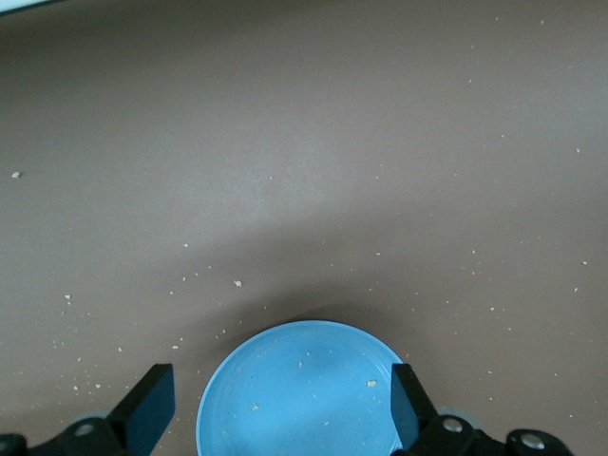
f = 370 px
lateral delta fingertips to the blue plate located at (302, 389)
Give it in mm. right: 6 mm
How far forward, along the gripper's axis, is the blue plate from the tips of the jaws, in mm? ~163 mm
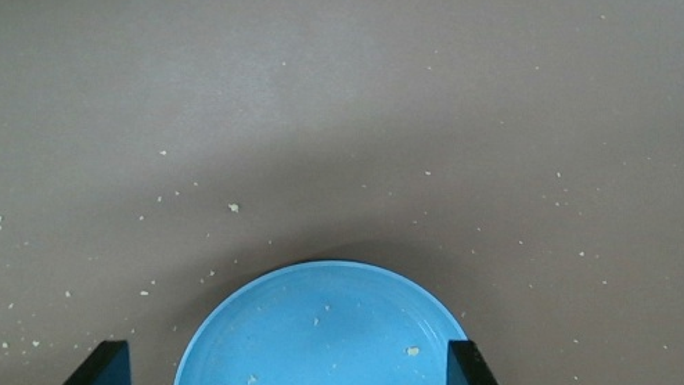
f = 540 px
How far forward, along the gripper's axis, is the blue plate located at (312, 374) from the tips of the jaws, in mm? ~182 mm
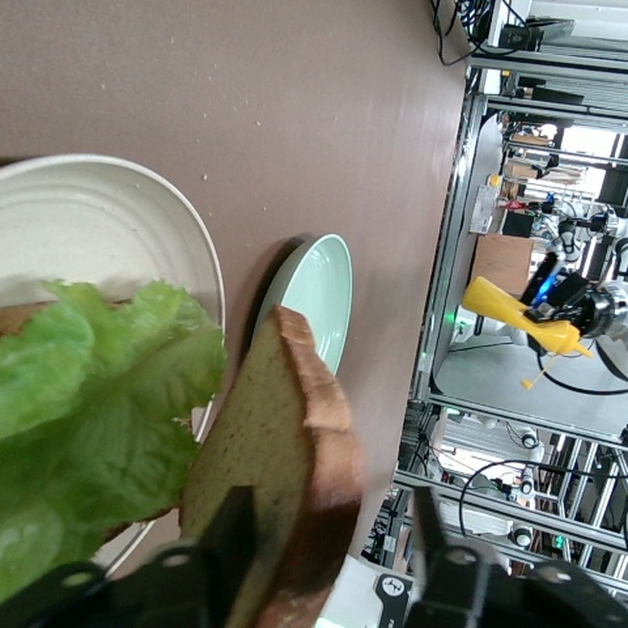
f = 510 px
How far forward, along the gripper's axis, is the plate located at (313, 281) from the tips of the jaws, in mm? ~333 mm
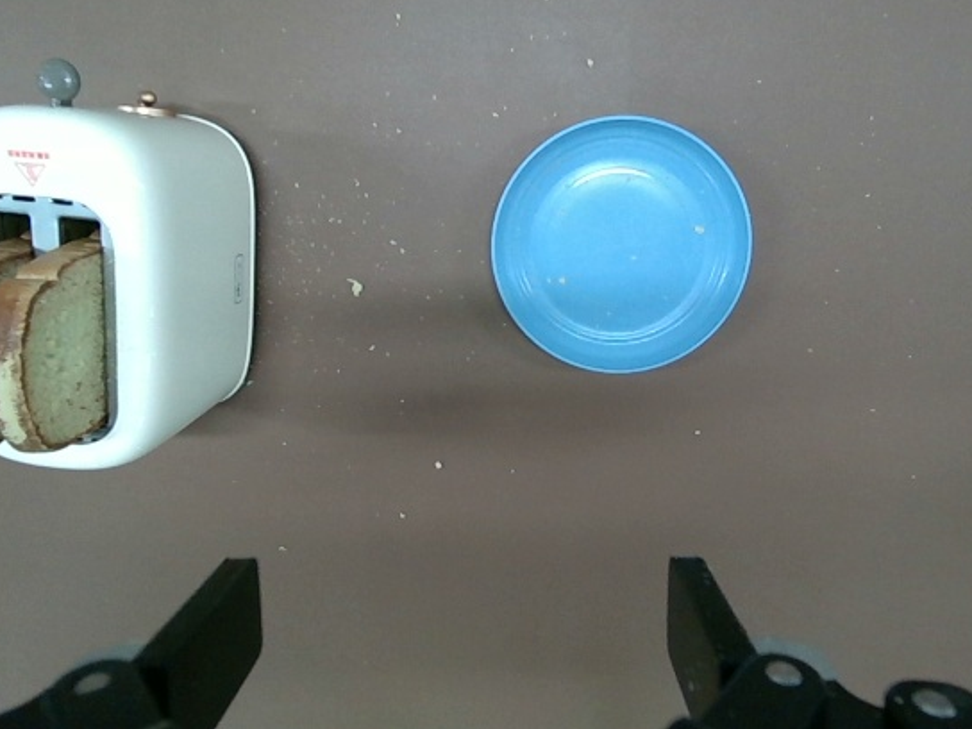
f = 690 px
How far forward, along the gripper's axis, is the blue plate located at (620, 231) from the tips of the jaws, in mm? ~389 mm
